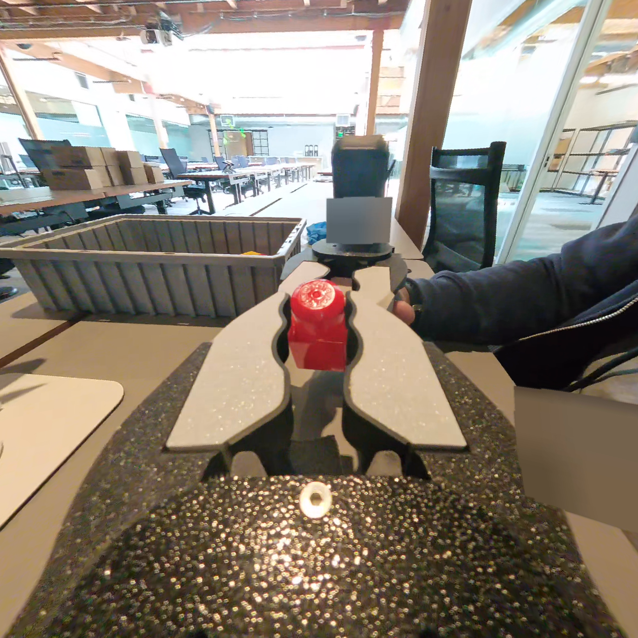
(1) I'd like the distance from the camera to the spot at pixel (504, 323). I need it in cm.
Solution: 34.0cm.
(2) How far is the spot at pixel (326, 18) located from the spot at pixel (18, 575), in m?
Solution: 6.593m.
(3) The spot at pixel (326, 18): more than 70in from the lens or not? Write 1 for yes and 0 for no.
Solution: 1
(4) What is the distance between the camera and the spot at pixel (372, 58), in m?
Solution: 4.665m.
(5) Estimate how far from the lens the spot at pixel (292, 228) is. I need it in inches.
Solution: 22.4in.
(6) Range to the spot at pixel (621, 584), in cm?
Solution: 15.5cm.
